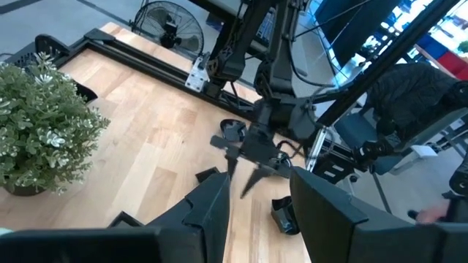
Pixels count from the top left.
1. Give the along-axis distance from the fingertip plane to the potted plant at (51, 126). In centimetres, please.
about 17.7 centimetres
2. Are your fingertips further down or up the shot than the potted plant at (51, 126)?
down
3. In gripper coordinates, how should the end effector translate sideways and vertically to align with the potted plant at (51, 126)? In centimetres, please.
left: 23.8 centimetres; down: 3.5 centimetres
